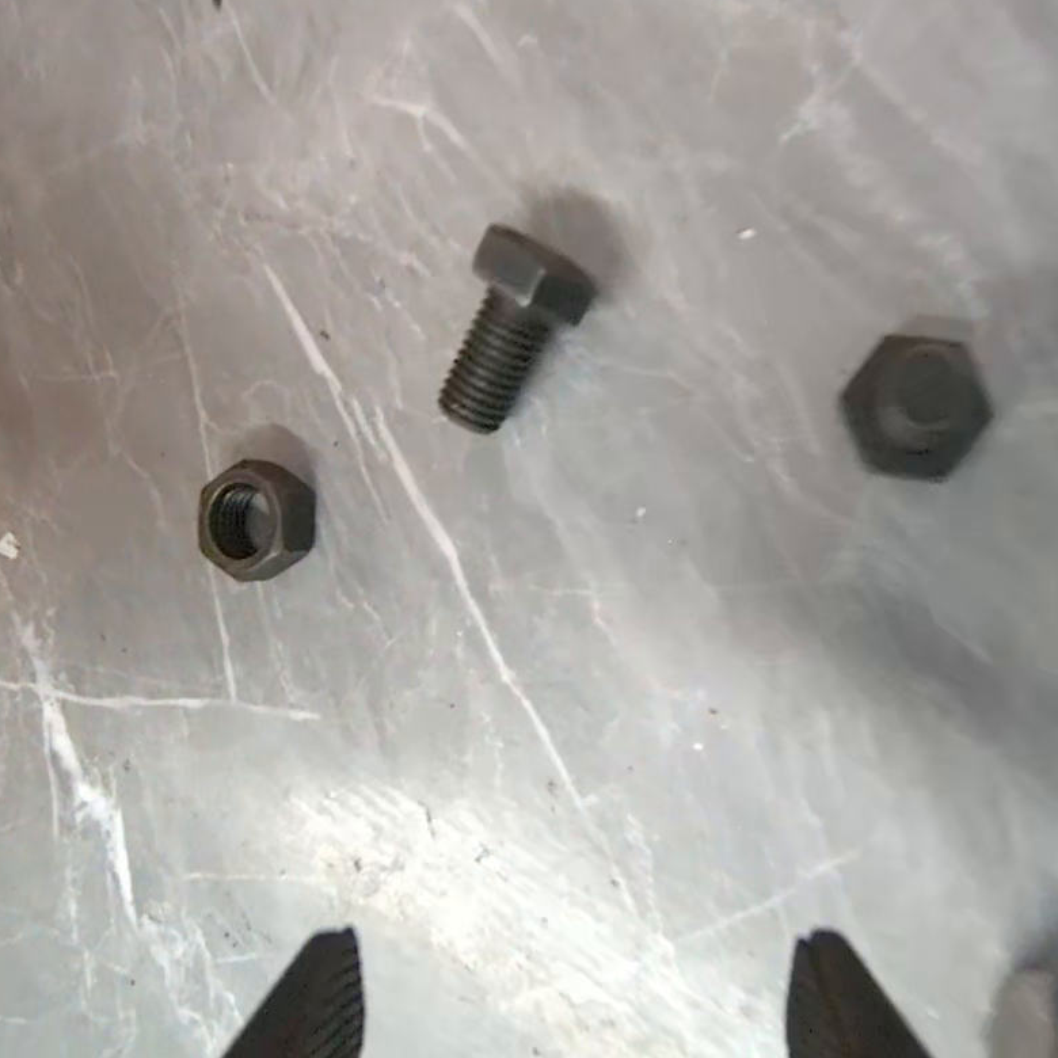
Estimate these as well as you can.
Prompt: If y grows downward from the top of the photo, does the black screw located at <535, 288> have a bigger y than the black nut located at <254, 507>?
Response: No

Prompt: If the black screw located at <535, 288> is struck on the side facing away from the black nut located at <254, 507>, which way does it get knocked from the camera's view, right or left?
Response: Left

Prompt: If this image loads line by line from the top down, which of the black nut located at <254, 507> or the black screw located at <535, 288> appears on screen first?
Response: The black screw

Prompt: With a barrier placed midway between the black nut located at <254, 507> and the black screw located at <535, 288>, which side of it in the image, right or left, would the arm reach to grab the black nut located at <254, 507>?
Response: Left

